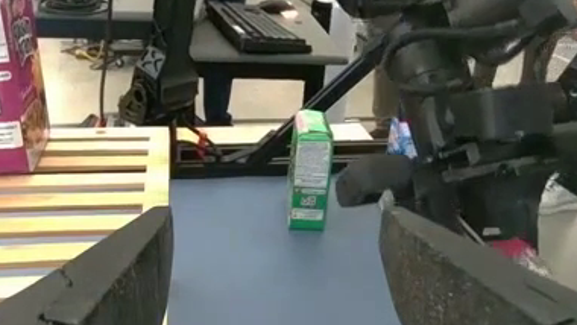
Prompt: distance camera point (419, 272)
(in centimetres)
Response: about 9.2 centimetres

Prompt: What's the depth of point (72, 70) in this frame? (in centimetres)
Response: about 343.8 centimetres

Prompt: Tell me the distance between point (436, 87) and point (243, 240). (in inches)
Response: about 11.2 inches

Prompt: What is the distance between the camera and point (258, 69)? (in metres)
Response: about 1.037 metres

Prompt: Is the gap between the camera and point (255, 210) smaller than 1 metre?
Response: yes

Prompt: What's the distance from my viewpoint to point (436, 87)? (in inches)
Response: about 14.2 inches

